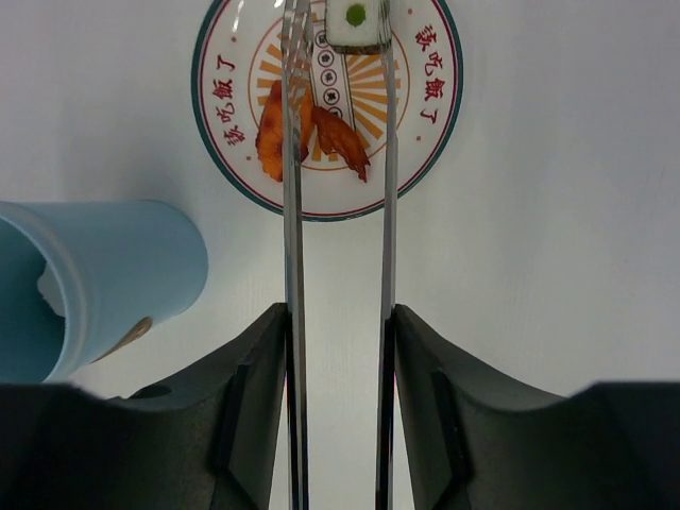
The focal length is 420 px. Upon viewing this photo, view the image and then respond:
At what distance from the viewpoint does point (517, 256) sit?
0.324 m

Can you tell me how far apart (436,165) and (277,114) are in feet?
0.412

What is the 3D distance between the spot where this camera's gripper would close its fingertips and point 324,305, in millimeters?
201

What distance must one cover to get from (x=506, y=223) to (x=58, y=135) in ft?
1.252

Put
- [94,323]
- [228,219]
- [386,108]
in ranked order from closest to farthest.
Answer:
[94,323] → [386,108] → [228,219]

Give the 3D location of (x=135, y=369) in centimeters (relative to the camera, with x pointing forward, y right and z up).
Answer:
(38.0, -19.2, -10.1)

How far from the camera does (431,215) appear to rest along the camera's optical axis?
0.327m

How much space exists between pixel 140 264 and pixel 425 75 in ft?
0.780

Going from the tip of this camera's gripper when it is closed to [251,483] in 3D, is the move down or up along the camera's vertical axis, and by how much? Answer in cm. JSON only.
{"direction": "down", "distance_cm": 3.1}

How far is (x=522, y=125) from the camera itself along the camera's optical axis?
309 mm

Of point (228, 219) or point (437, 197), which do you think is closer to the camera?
point (437, 197)

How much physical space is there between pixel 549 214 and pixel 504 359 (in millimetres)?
121

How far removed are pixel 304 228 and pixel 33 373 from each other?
0.204m

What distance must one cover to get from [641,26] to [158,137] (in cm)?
37.3

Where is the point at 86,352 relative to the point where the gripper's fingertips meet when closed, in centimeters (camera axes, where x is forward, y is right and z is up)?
(7.8, -14.0, -3.2)

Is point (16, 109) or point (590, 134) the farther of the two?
point (16, 109)

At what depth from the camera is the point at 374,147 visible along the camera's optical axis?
1.045 feet

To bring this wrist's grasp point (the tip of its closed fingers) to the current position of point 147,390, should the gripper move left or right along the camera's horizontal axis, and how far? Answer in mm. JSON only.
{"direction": "left", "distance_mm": 34}

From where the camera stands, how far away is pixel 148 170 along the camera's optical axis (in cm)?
35.0

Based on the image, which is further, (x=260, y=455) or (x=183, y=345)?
(x=183, y=345)

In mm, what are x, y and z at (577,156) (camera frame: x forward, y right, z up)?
(307, 174, 77)

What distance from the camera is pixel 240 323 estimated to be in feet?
1.183

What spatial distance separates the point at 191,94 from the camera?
0.312 metres

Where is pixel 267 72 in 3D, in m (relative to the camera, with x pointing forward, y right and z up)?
(0.319, -0.059, 0.144)

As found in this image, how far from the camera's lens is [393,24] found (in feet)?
0.998

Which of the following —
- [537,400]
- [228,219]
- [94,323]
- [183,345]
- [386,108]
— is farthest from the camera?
[183,345]

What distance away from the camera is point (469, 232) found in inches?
12.81
